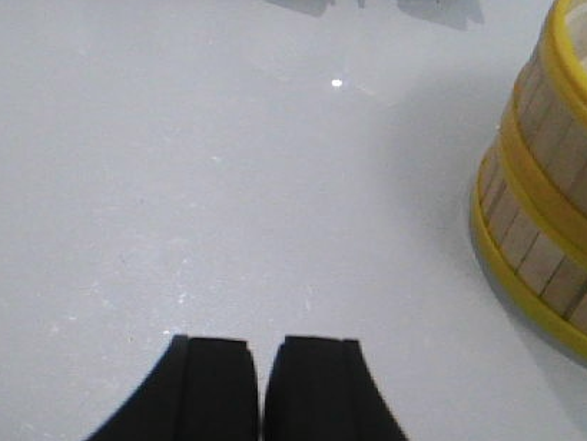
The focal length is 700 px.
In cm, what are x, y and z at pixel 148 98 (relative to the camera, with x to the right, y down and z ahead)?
(-10.2, -8.6, 48.9)

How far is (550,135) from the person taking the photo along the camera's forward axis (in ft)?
1.150

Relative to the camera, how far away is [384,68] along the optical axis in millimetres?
544

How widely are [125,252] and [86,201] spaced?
1.85 inches

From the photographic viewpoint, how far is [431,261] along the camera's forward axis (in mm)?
416

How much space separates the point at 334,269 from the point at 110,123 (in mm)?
183

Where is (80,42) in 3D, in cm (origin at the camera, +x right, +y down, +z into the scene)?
(-16.0, -13.4, 52.4)

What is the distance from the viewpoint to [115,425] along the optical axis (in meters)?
0.084

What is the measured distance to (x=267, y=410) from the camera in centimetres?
10.8

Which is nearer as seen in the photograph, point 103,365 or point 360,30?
point 103,365

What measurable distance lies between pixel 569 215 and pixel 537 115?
0.053 m

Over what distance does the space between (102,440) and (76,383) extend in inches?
10.76

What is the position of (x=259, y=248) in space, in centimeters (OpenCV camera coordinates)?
(-2.0, 1.6, 40.7)

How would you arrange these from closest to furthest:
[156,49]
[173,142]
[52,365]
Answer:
[52,365] < [173,142] < [156,49]

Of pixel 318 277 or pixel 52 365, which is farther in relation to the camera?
pixel 318 277

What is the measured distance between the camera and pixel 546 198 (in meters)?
0.358

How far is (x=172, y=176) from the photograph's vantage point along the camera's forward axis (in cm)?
43.8

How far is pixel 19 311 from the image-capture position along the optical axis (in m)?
0.360

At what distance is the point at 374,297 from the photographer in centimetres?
39.3

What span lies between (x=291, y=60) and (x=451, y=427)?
30.4 centimetres

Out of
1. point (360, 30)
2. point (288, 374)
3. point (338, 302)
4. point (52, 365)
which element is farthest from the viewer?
point (360, 30)

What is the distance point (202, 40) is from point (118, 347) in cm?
27.9
